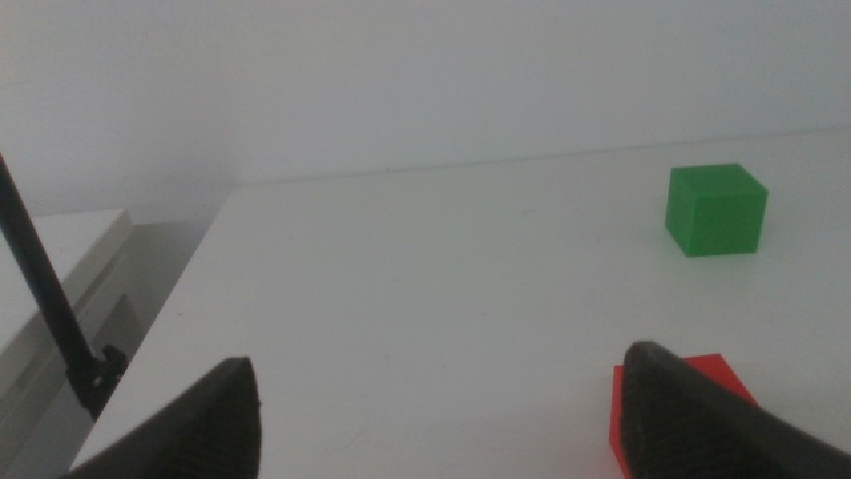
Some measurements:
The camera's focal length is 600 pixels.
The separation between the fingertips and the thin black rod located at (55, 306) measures 41.6 cm.
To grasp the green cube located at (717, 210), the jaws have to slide right.
